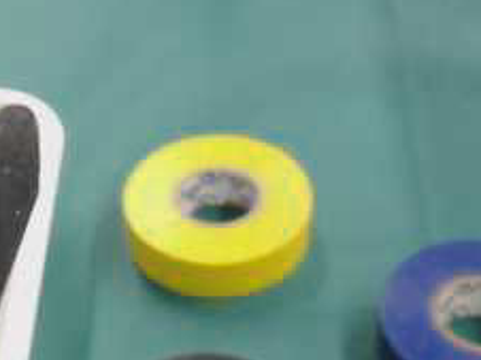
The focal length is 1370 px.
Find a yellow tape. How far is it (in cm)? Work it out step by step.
Position in the image: (213, 203)
Opposite edges: (124, 215), (311, 215)
Size in pixels = 311 - 124 = 187 px
Physical size: about 7.3 cm
Depth = focal length * physical size / size in pixels = 1370 * 7.3 / 187 = 53.5 cm
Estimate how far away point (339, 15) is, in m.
0.679
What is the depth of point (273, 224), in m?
0.531
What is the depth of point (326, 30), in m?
0.670
